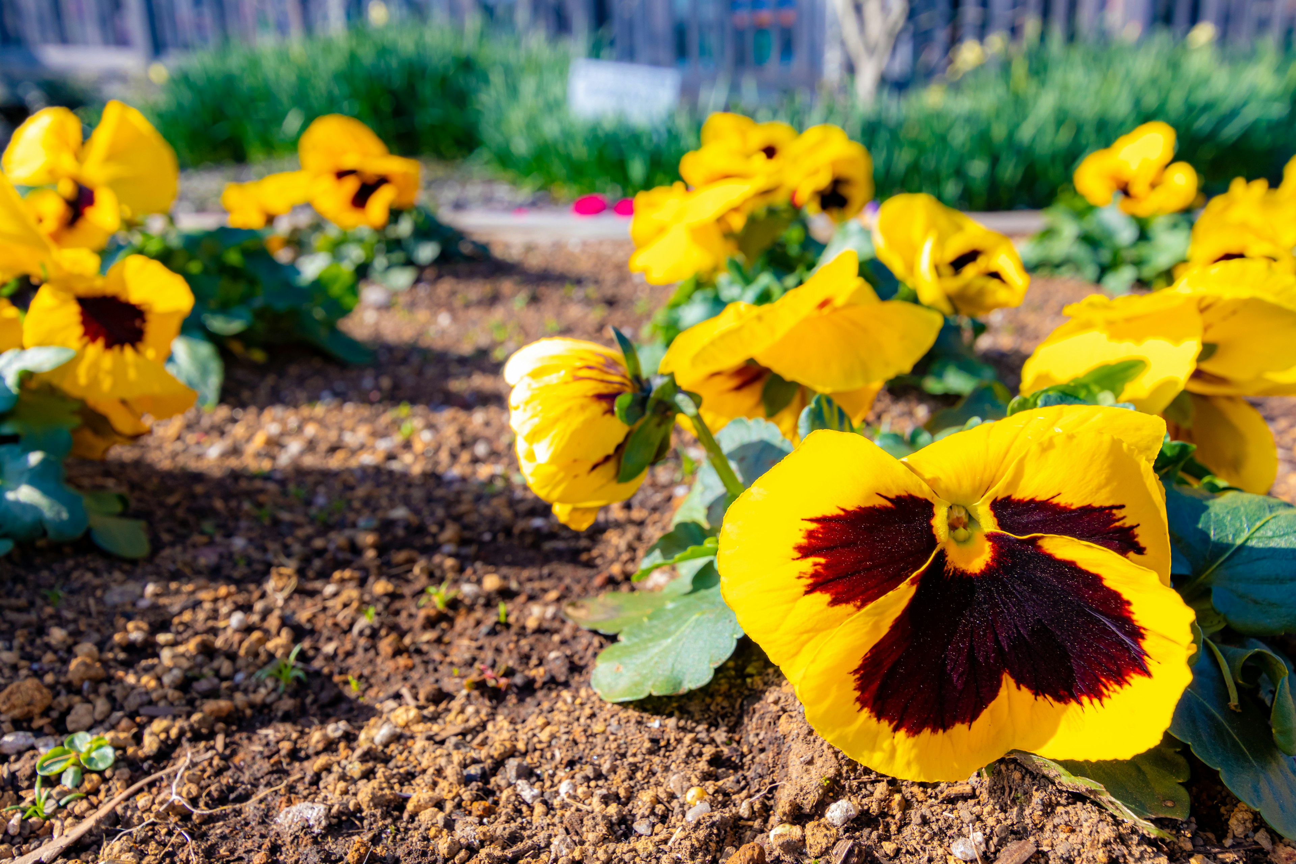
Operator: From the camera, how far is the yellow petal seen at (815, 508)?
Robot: ~16.6 centimeters.
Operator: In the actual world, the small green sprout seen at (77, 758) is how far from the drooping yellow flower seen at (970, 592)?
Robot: ~16.6 centimeters.
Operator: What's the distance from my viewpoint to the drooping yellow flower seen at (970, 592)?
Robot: ~17.2 centimeters.
